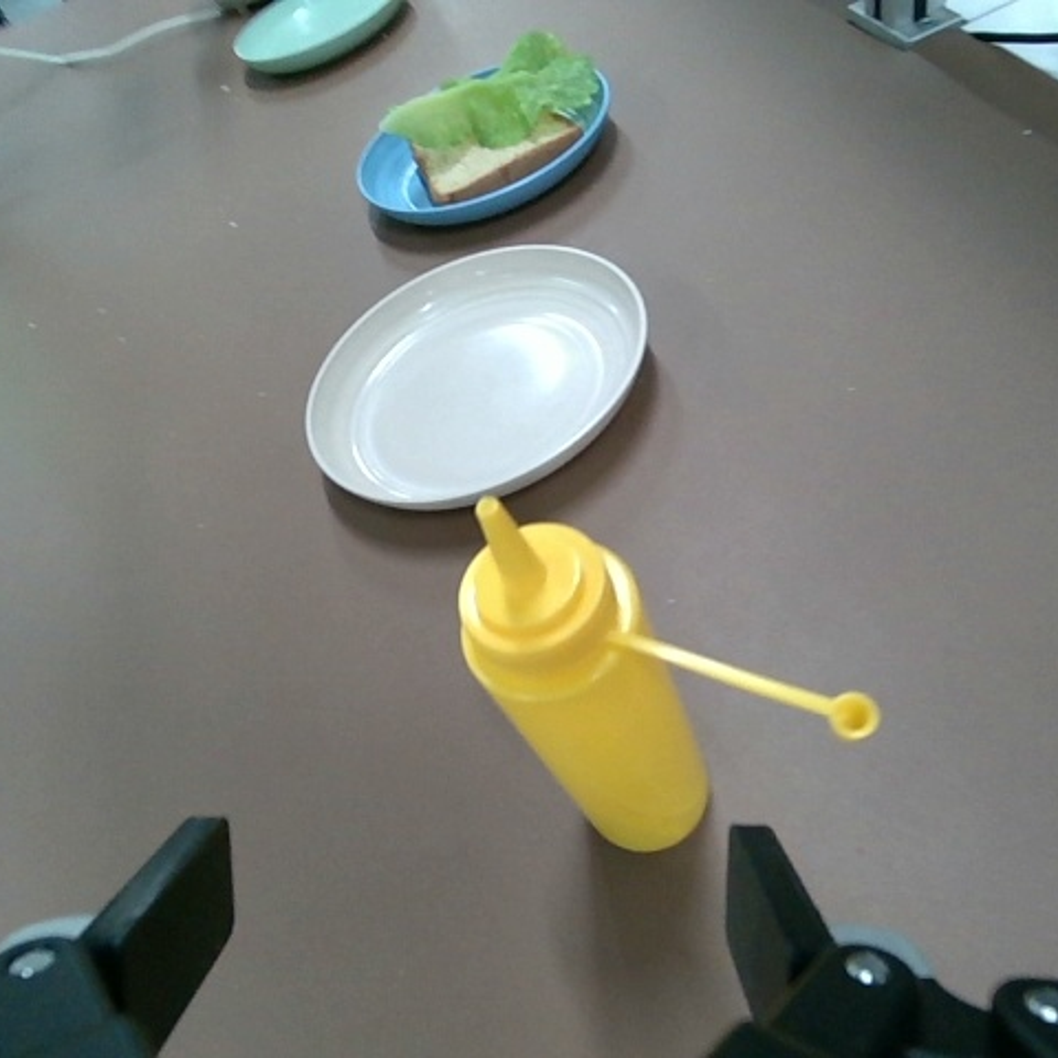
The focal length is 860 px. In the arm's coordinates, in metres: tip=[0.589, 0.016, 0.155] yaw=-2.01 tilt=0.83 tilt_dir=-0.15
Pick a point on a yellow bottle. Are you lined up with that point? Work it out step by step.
Yellow bottle: pixel (549, 600)
Going straight down, the gripper lands at: (651, 989)
Gap right in the image: about 0.013 m (as if seen from straight overhead; perspective puts the point's pixel left of the landing spot)
Gap up in the image: about 0.056 m
Image right, in the arm's axes = (cos(yaw), sin(yaw)) = (cos(-2.01), sin(-2.01)) = (-0.425, -0.905)
Image up, in the arm's axes = (-sin(yaw), cos(yaw)) = (0.905, -0.425)
Move = gap right * image right + gap up * image up = 0.013 * (-0.425, -0.905) + 0.056 * (0.905, -0.425) = (0.045, -0.036) m
Target = tip + move = (0.589, 0.016) + (0.045, -0.036) = (0.634, -0.020) m
Distance to move = sqrt(0.045^2 + (-0.036)^2) = 0.058 m
Lined up (within 0.02 m)? 0.058 >= 0.02, so no
